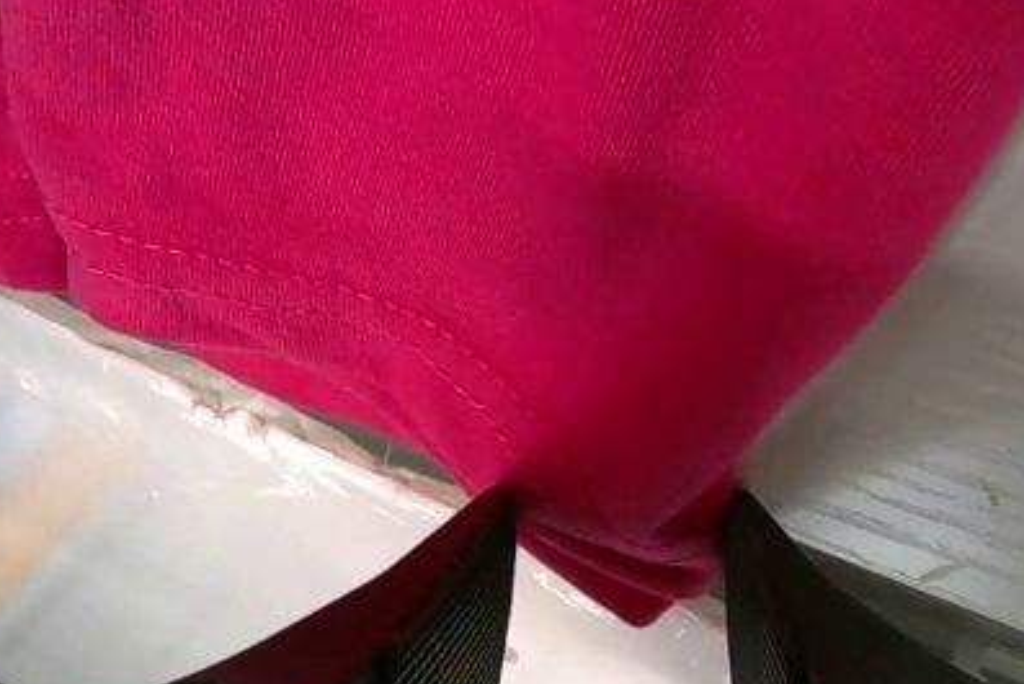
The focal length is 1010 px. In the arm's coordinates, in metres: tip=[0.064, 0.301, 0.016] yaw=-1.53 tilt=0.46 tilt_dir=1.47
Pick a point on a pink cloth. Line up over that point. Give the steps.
Pink cloth: at (519, 109)
Where the gripper would land: (618, 510)
Offset right in the picture ≈ -0.012 m
Offset up in the picture ≈ 0.063 m
Picture right, in the arm's axes = (cos(yaw), sin(yaw)) = (cos(-1.53), sin(-1.53)) = (0.041, -0.999)
Picture up, in the arm's axes = (-sin(yaw), cos(yaw)) = (0.999, 0.041)
Move = offset right * picture right + offset up * picture up = -0.012 * (0.041, -0.999) + 0.063 * (0.999, 0.041) = (0.062, 0.015) m
Goal = tip + move = (0.064, 0.301) + (0.062, 0.015) = (0.126, 0.316) m
Distance to move = sqrt(0.062^2 + 0.015^2) = 0.064 m
Lined up already (within 0.02 m)? 0.064 >= 0.02, so no
